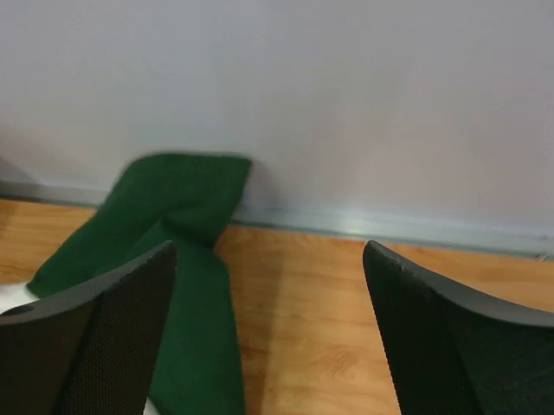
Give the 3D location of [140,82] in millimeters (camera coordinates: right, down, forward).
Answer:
(-107, -100, 269)

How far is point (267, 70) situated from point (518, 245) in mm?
373

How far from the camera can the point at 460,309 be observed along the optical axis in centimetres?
7.8

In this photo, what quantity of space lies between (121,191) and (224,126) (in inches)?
5.61

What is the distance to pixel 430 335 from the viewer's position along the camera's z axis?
0.294ft

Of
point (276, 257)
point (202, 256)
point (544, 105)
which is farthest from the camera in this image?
point (276, 257)

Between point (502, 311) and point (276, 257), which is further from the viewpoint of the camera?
point (276, 257)

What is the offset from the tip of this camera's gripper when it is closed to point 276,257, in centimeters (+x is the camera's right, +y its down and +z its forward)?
(0.5, 4.4, 27.1)

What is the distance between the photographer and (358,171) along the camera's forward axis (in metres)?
0.34

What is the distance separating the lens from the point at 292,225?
1.445ft

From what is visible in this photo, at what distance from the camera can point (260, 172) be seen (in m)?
0.37

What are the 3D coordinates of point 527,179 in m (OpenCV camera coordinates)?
(0.235, -0.025, 0.306)

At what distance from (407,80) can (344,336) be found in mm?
275

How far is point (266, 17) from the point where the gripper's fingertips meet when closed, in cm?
14.4

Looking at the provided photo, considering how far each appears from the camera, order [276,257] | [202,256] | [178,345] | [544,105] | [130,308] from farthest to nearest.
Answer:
1. [276,257]
2. [202,256]
3. [178,345]
4. [544,105]
5. [130,308]

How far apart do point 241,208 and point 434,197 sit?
23.4 cm

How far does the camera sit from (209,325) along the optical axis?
301 millimetres

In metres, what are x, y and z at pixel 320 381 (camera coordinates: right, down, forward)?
(0.051, 0.189, 0.357)

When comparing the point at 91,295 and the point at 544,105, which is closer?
the point at 91,295

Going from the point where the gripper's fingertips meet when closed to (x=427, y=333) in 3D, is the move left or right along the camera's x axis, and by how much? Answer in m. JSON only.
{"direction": "right", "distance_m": 0.043}

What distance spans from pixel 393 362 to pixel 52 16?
11.27 inches

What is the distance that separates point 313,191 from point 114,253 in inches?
8.78

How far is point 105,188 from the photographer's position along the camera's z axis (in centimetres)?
47.2

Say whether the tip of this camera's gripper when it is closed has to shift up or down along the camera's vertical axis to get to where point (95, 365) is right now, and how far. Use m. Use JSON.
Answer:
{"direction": "down", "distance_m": 0.019}

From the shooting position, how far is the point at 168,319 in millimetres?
293

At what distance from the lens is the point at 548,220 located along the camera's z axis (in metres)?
0.37
